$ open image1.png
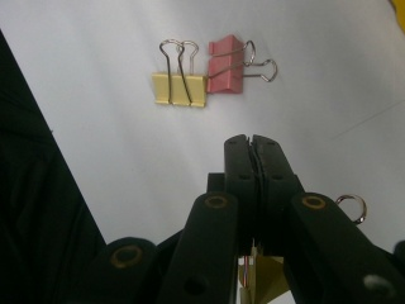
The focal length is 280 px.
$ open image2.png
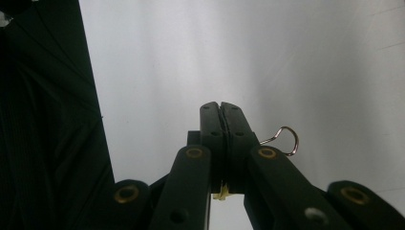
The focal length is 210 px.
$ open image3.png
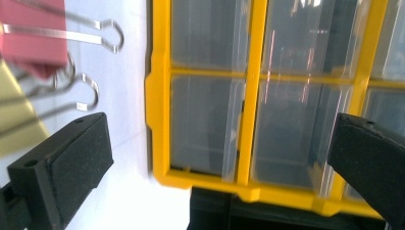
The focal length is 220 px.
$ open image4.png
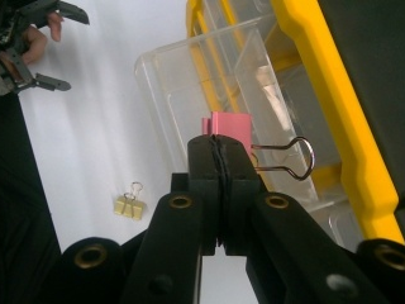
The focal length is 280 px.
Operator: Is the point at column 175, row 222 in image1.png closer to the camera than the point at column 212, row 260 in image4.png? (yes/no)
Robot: Yes
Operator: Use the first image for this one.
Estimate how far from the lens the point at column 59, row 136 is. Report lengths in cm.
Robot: Approx. 26 cm
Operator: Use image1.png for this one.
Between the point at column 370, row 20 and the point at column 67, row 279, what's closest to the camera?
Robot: The point at column 370, row 20
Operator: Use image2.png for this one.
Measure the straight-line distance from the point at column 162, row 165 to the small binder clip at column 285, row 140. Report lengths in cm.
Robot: Approx. 12 cm
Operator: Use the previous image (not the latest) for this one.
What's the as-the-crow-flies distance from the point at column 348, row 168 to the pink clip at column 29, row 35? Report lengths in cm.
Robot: Approx. 14 cm
